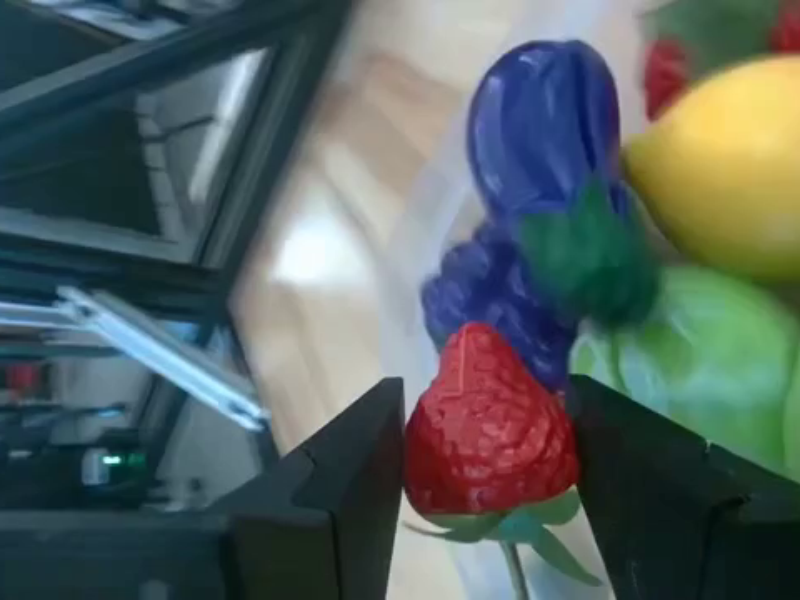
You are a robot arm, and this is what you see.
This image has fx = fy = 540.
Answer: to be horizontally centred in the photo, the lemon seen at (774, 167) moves left.
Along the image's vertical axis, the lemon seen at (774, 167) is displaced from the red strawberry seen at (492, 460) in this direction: up.
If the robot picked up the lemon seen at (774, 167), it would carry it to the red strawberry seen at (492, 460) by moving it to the left in the frame.
